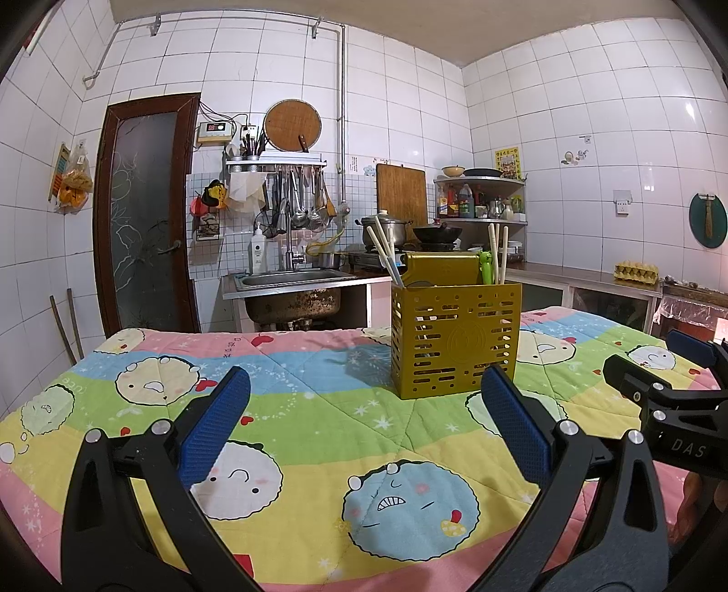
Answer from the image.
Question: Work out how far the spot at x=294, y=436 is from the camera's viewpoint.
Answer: roughly 235 mm

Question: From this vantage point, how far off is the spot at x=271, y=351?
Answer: roughly 420 mm

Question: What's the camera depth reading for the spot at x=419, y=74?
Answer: roughly 1859 mm

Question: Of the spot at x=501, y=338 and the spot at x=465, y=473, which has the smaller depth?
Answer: the spot at x=465, y=473

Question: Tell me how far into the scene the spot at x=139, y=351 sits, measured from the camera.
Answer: roughly 367 mm

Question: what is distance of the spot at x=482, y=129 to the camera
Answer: roughly 2089 mm

